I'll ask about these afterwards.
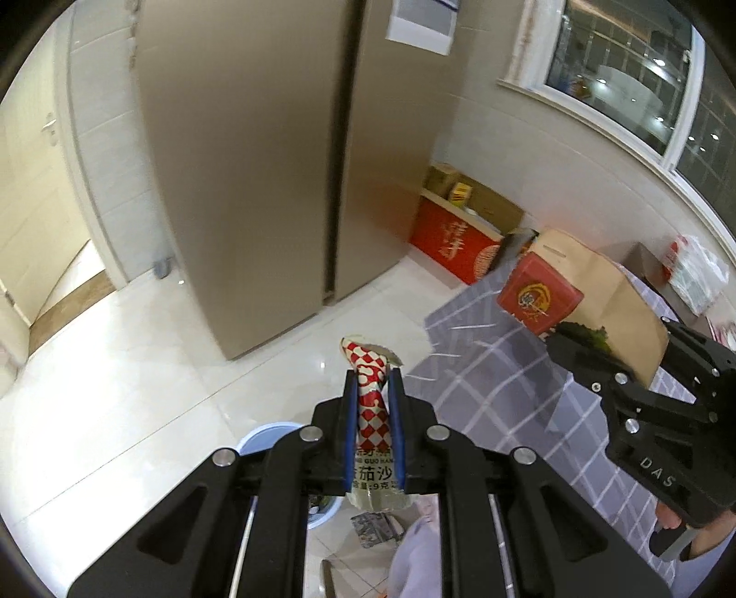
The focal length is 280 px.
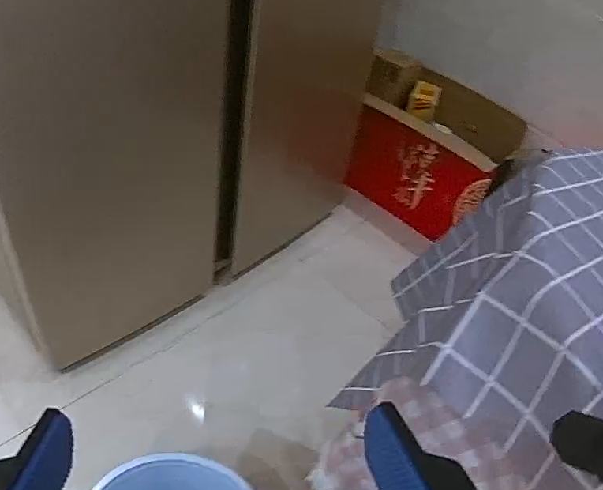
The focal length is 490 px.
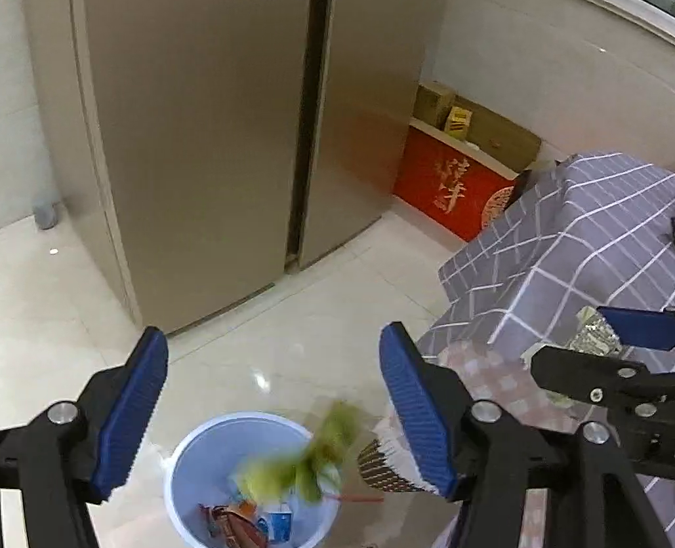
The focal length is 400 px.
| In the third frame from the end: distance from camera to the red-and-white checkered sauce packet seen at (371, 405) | 102 mm |
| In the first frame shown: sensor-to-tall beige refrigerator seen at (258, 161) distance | 509 mm |
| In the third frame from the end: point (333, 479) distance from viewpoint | 62 mm |
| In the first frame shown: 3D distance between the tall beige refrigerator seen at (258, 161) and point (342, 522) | 923 mm |
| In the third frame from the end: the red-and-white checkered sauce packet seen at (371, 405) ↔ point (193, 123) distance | 542 mm |
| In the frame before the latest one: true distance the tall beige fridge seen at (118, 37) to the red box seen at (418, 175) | 963 mm |
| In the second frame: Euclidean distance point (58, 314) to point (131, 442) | 275 mm |
